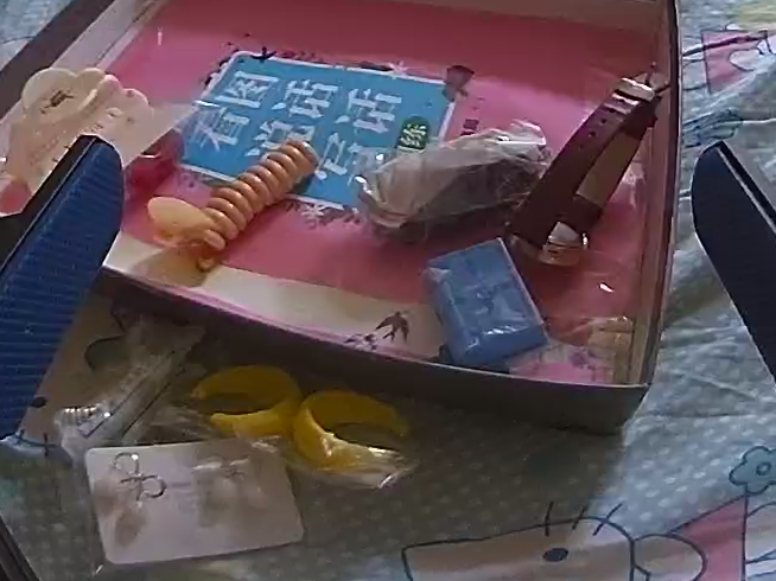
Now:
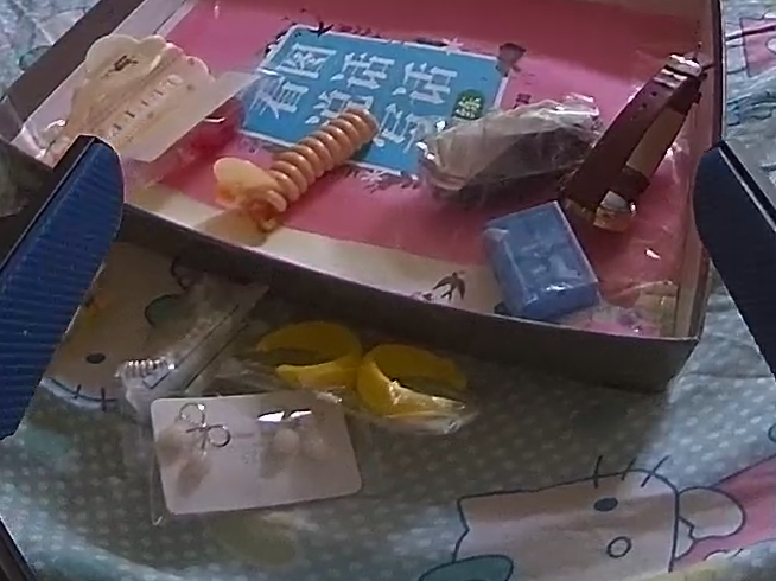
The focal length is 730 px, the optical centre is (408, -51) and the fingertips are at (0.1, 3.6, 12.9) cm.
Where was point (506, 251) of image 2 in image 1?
[446, 293]
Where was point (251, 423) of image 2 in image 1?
[187, 472]
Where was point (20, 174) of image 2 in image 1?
out of view
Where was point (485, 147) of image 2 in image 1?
[426, 181]
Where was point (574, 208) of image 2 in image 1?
[519, 244]
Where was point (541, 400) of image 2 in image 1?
[488, 445]
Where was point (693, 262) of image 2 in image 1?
[649, 296]
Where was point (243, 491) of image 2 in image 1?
[182, 541]
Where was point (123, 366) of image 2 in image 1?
[61, 413]
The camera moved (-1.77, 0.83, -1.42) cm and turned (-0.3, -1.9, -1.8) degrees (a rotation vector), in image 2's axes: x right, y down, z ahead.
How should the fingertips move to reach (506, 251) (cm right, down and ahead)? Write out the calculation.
In image 1: (446, 293)
Lens distortion: too large to triangulate
Depth ≈ 24.1 cm
Right of the camera ≈ 3.5 cm
Down from the camera ≈ 10.7 cm
From the fingertips = (right, down, depth) - fingertips = (3.5, 10.7, 24.1) - (0.1, 3.6, 12.9) = (3.4, 7.1, 11.2) cm
Would closing now pinch that exact spot? no
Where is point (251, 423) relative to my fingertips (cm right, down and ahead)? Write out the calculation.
In image 1: (187, 472)
Lens distortion: too large to triangulate
Depth ≈ 19.4 cm
Right of the camera ≈ -5.0 cm
Down from the camera ≈ 15.2 cm
From the fingertips = (right, down, depth) - fingertips = (-5.0, 15.2, 19.4) - (0.1, 3.6, 12.9) = (-5.1, 11.6, 6.5) cm
Would closing now pinch that exact spot? no
